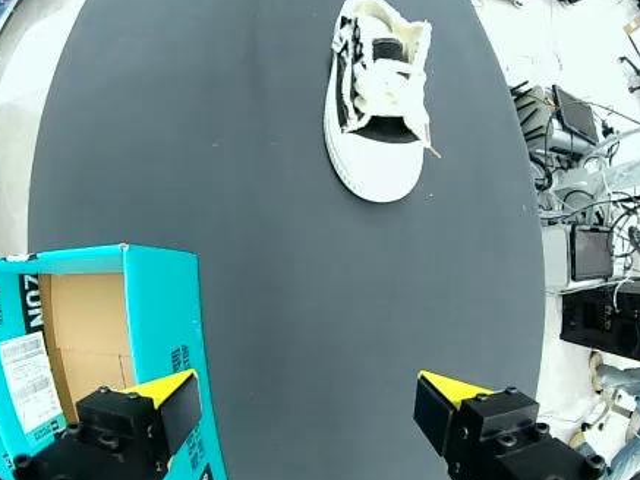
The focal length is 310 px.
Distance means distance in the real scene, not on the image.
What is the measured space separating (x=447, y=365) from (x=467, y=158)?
24.3 cm

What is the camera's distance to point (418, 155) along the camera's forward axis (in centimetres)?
28.3

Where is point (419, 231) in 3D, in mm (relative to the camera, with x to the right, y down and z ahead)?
(107, -10, 323)

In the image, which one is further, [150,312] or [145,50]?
[145,50]

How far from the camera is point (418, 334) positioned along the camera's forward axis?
1.029 ft

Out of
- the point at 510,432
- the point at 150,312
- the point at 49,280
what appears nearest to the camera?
the point at 510,432

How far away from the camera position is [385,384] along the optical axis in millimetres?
307

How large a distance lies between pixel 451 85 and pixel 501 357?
13.79 inches

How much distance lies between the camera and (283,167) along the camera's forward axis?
0.32m

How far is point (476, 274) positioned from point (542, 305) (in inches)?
4.81

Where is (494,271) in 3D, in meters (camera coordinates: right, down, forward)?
(0.207, 0.033, 0.324)

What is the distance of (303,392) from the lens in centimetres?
30.2

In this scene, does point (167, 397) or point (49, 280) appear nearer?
point (167, 397)

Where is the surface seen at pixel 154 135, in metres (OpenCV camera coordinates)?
(-0.194, -0.129, 0.316)

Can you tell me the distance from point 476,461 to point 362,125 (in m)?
0.27

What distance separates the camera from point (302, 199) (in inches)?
12.53

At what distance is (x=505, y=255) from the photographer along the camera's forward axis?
1.073ft

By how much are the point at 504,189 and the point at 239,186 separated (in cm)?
31.4

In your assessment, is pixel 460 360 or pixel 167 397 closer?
pixel 167 397

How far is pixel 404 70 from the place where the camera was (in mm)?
253

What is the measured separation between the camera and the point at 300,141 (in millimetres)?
323

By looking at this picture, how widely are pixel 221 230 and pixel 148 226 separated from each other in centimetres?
8.8

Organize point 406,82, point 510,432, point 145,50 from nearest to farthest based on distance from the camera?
point 510,432 → point 406,82 → point 145,50
